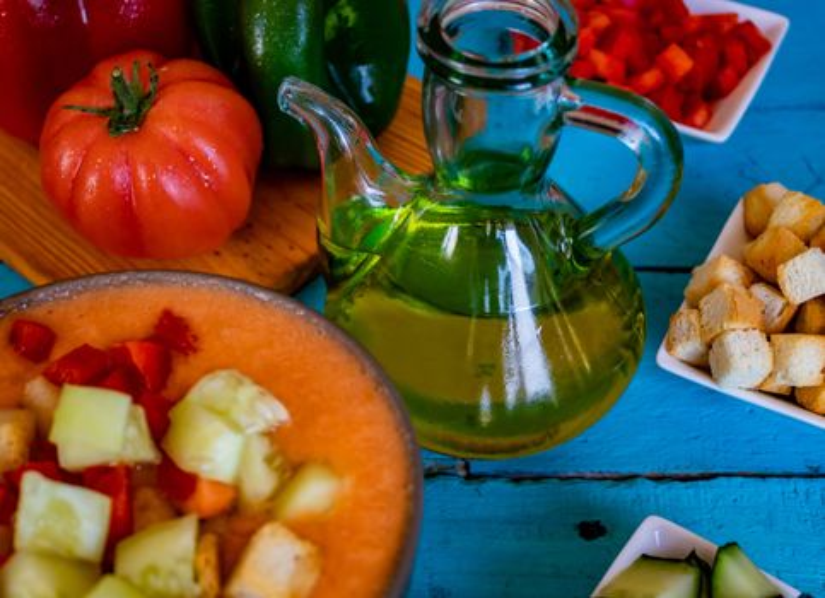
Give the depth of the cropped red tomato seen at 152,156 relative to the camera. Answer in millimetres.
About 561 millimetres

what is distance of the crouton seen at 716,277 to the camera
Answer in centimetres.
About 55.6 centimetres

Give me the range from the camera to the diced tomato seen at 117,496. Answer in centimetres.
About 41.2 centimetres

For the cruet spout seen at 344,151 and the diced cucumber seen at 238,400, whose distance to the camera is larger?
The cruet spout

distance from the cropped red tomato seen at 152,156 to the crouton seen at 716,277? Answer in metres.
About 0.189 metres

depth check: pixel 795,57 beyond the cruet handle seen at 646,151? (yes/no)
Yes

